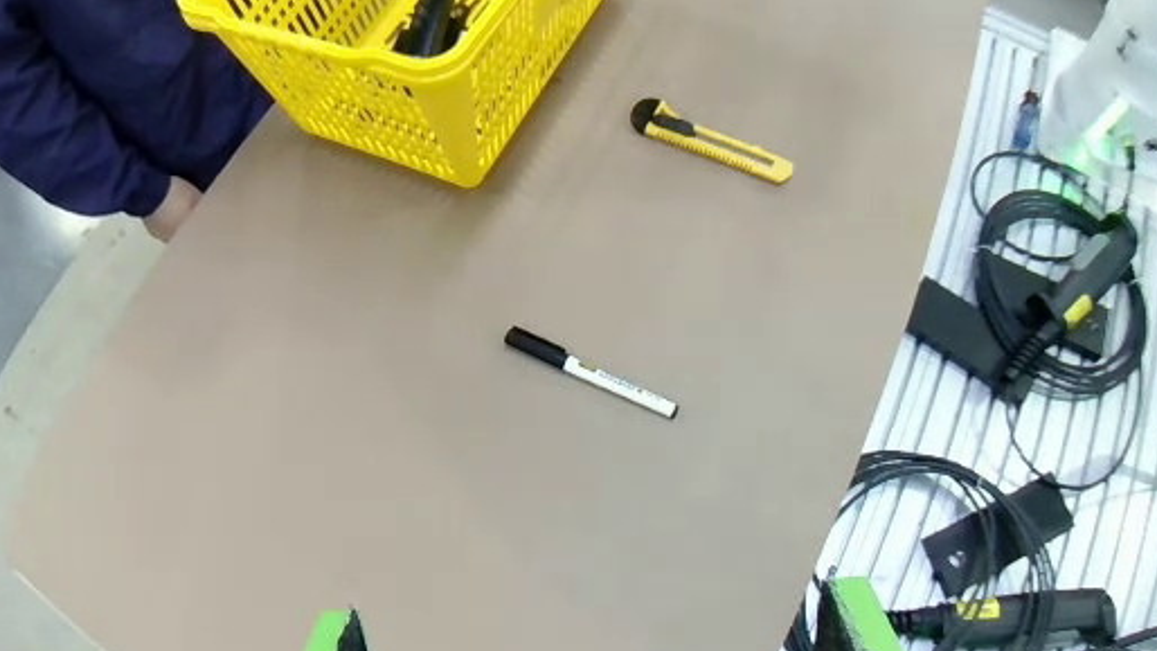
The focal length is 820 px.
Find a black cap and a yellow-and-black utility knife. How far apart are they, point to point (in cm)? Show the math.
Black cap: at (536, 348), depth ≈ 59.8 cm
Yellow-and-black utility knife: at (712, 140), depth ≈ 65.1 cm
Difference across the image ≈ 22.7 cm
Depth difference = 65.1 − 59.8 = 5.3 cm
Distance = √(difference across the image² + depth difference²) = √(22.7² + 5.3²) = 23.3 cm
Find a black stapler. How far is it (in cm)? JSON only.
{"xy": [426, 16], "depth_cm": 68.5}
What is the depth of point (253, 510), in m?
0.579
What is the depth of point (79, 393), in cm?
63.2
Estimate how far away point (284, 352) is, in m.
0.625
